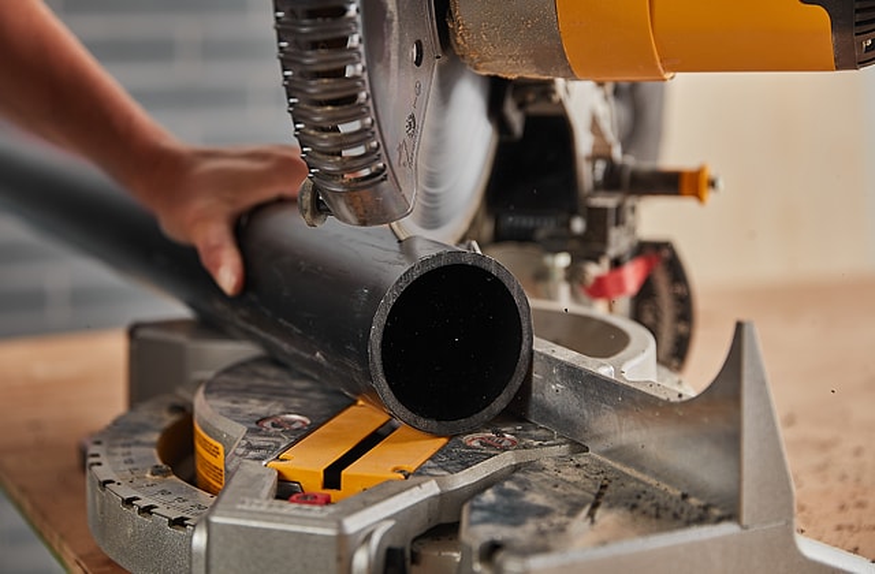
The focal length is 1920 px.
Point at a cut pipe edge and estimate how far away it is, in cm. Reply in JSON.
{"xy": [451, 343], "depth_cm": 123.4}
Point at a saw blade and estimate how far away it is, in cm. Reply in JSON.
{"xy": [453, 153], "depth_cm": 130.3}
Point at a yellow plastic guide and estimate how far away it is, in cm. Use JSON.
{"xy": [345, 440], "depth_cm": 119.6}
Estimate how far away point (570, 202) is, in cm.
149.7
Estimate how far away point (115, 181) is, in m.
1.57
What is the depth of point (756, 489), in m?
1.05
